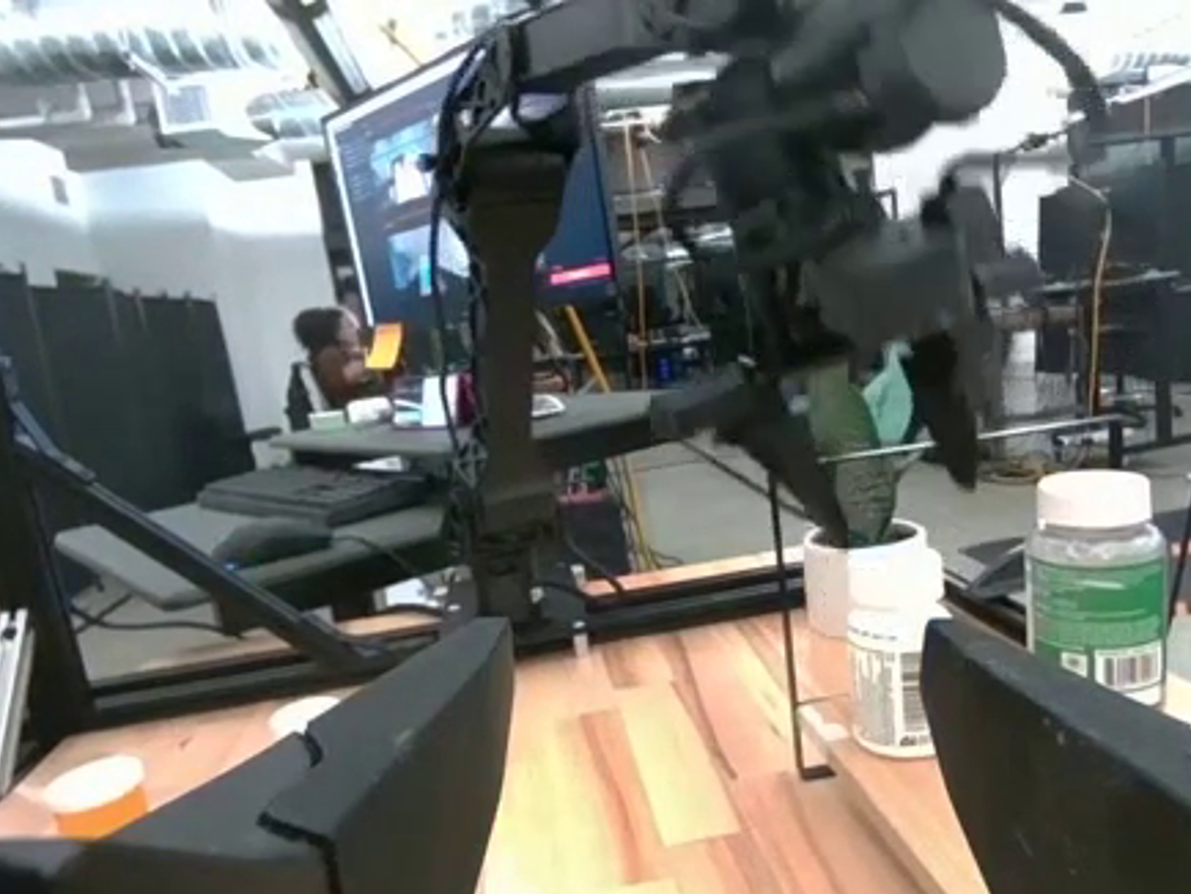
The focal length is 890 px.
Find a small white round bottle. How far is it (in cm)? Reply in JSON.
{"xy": [898, 588], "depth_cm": 40.6}
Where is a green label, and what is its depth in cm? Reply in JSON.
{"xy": [1099, 626], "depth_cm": 38.7}
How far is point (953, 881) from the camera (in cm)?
33.3
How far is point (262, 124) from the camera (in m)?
4.645
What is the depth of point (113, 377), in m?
4.241
